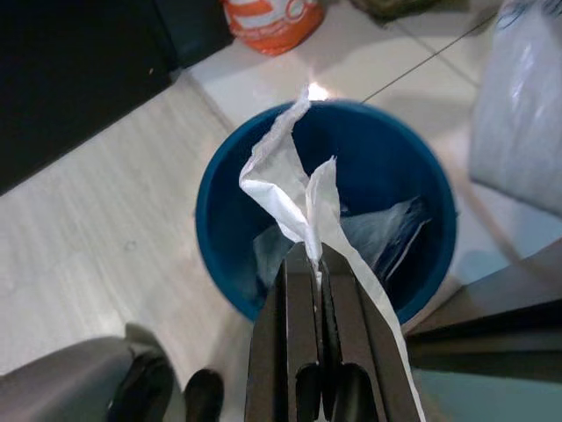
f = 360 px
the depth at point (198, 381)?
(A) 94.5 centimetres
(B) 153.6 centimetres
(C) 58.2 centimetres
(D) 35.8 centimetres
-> (C)
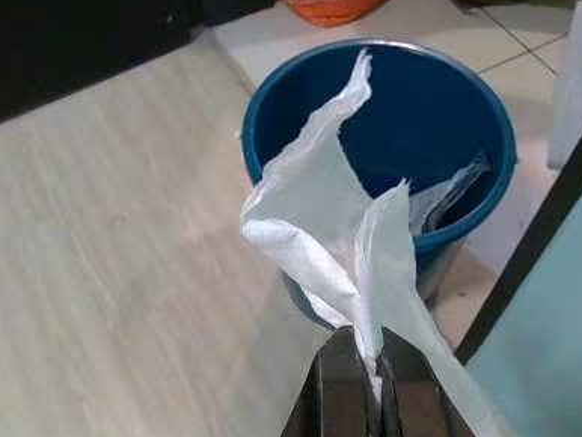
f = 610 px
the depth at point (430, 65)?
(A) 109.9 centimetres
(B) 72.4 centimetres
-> (B)
